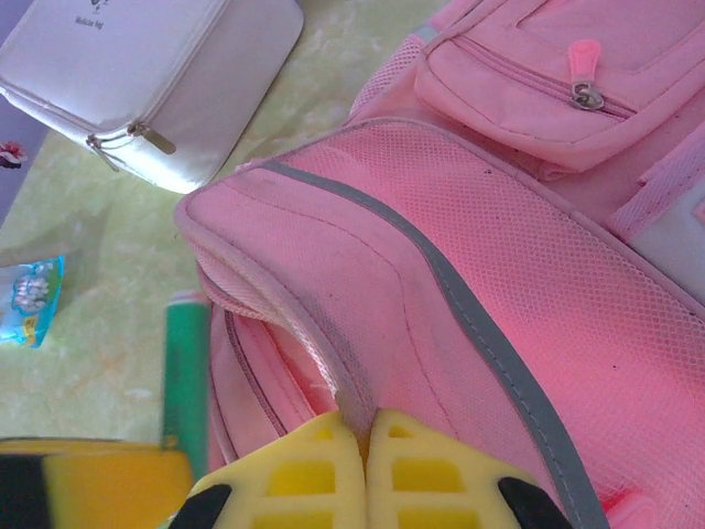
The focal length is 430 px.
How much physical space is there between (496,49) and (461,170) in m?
0.087

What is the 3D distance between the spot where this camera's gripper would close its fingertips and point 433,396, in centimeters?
2.9

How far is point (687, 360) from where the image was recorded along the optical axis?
0.148 m

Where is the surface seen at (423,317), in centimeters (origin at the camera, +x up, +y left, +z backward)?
(-1.5, -1.9, -12.1)

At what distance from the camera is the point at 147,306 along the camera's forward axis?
0.384 m

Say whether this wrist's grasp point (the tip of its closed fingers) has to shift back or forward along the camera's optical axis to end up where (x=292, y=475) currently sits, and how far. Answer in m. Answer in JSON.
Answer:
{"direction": "back", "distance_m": 0.022}

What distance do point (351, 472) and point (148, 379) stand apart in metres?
0.348

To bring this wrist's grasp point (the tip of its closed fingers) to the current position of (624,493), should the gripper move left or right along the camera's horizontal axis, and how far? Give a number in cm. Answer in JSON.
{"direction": "right", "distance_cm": 9.1}

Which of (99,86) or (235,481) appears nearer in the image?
(235,481)

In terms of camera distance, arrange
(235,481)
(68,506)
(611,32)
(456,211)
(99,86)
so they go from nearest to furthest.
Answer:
1. (235,481)
2. (68,506)
3. (456,211)
4. (611,32)
5. (99,86)

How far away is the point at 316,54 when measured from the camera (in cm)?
39.8

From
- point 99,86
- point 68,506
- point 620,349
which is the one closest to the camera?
point 68,506

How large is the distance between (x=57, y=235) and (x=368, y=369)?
1.623 feet

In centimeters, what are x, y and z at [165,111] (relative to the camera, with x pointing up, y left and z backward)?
(11.9, 14.7, -33.0)

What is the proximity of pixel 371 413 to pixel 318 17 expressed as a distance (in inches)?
16.72

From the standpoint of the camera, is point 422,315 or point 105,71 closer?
point 422,315

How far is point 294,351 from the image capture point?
192mm

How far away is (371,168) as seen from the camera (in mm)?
199

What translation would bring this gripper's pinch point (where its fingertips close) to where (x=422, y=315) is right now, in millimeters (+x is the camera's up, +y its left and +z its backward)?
(22, -17, -28)

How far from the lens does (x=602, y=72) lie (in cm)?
21.4

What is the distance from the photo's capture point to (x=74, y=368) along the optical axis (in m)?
0.394

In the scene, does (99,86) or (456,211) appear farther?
(99,86)

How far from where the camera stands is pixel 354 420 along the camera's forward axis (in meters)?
0.082

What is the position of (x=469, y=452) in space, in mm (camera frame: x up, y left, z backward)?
(-31, -19, -71)

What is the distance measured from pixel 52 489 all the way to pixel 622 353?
0.594ft

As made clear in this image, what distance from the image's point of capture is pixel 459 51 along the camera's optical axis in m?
0.229

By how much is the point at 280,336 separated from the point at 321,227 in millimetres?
90
